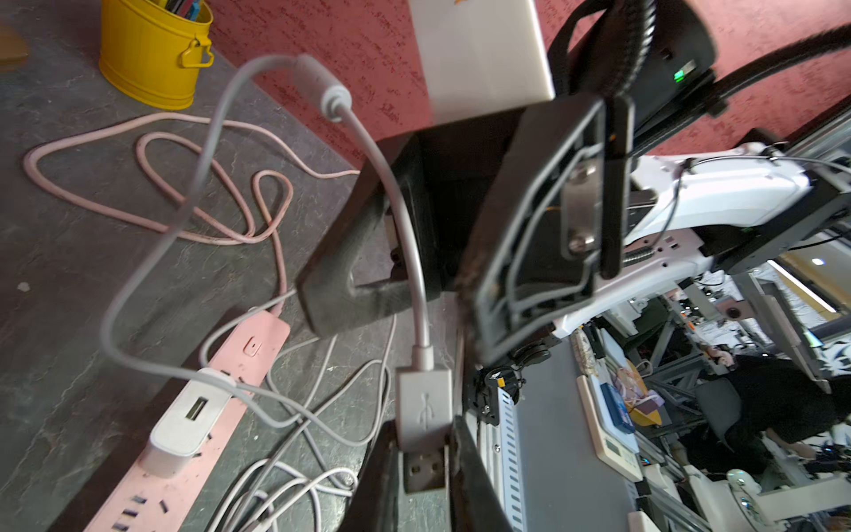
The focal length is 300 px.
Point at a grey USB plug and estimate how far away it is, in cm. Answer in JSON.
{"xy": [423, 400], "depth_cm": 8.8}
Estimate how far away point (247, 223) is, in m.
0.377
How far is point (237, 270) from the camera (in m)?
0.337
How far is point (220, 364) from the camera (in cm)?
25.2
